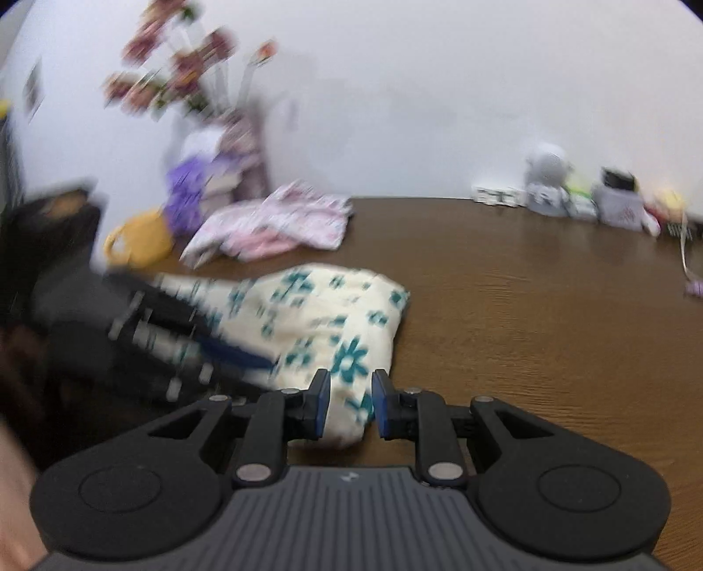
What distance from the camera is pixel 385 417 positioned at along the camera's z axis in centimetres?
10.1

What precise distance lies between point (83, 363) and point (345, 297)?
0.630 feet

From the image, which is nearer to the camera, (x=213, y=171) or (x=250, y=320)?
(x=250, y=320)

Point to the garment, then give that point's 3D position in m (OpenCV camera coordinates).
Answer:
(334, 308), at (-0.013, 0.008, 0.245)

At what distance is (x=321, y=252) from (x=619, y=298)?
15.13 inches

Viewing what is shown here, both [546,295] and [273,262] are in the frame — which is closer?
[546,295]

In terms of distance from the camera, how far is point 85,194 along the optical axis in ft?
0.520

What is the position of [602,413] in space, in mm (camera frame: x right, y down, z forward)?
(172, 80, 166)

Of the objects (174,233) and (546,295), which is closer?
(546,295)

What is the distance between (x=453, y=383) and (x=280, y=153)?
27.61 inches

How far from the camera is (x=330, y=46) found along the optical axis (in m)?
0.554

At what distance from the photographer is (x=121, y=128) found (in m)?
0.865

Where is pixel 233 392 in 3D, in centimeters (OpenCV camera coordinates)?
(-7.2, 5.8, 18.4)

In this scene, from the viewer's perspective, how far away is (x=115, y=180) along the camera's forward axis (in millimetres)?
1001

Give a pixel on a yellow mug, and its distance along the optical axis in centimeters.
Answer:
[140, 240], 49.9 centimeters

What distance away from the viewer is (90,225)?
16.5 cm

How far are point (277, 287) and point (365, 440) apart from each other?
15.5 centimetres

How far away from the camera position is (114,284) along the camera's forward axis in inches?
7.64

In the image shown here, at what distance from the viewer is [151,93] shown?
0.517 meters
